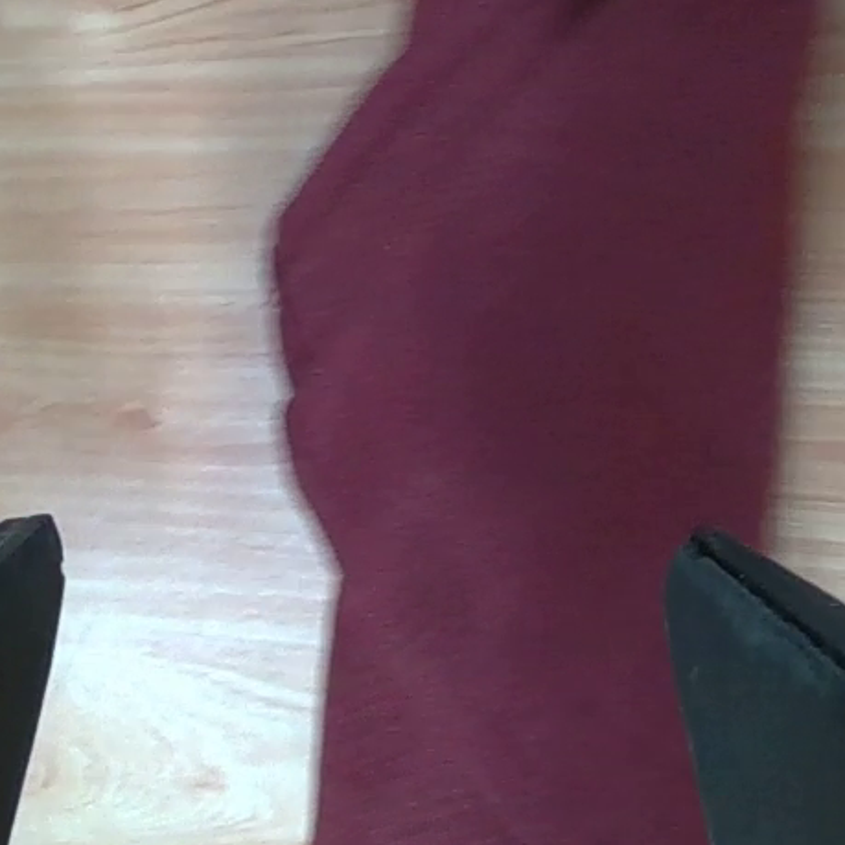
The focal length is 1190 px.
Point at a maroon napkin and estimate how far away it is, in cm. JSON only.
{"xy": [534, 225], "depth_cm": 19.9}
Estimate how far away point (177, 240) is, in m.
0.26
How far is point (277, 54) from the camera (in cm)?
24.5
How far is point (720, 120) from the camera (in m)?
0.19
